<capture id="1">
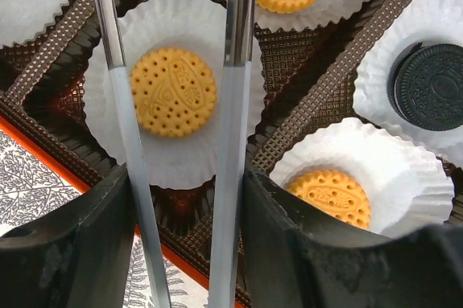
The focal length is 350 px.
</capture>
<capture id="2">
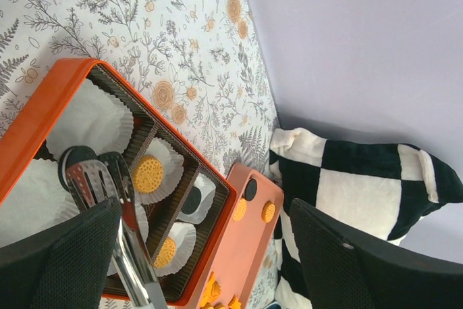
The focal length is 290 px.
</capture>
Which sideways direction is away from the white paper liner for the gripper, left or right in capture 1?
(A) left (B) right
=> (A) left
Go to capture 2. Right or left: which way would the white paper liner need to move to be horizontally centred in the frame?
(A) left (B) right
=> (B) right
